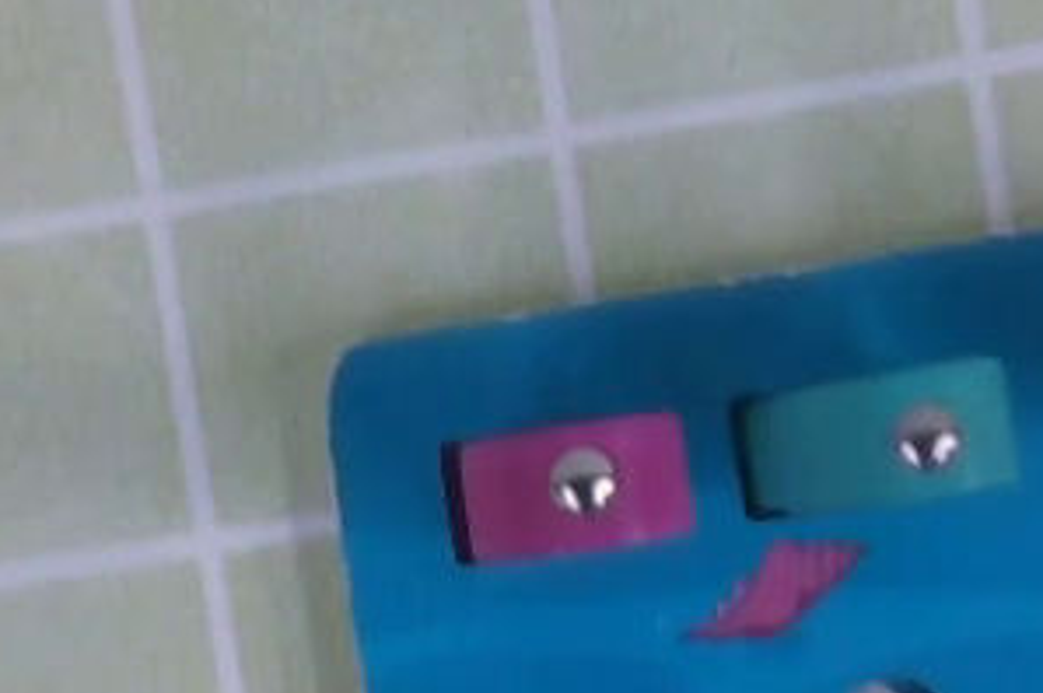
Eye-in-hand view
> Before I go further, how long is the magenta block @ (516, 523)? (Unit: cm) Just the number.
2.3
